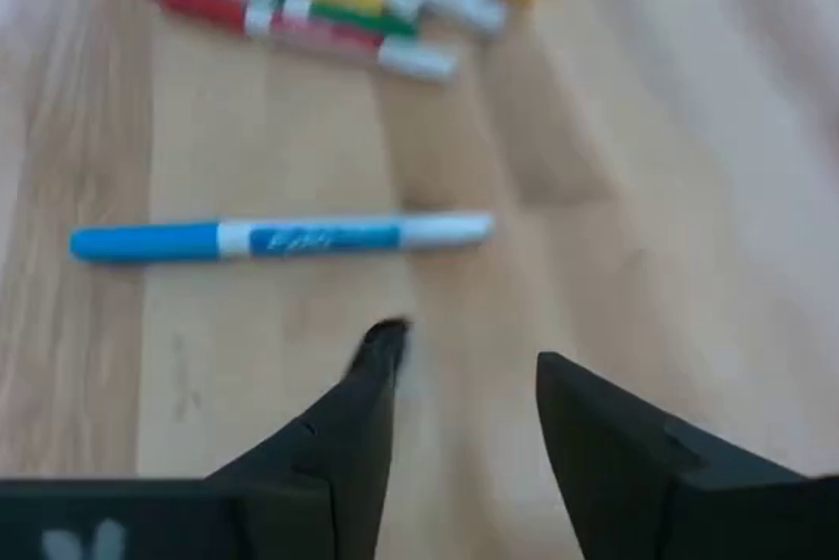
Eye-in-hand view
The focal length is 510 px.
To face the blue marker seen at (230, 238) head-on, the arm should shift in its camera frame up.
With respect to the gripper tips, the lateral displacement of the blue marker seen at (230, 238) is 7.1 cm to the left.
Distance from the claw tips to the pink-and-white marker seen at (319, 36) is estimated at 16.4 cm.
The blue marker seen at (230, 238) lies ahead of the gripper tips, along the gripper axis, by 6.2 cm.
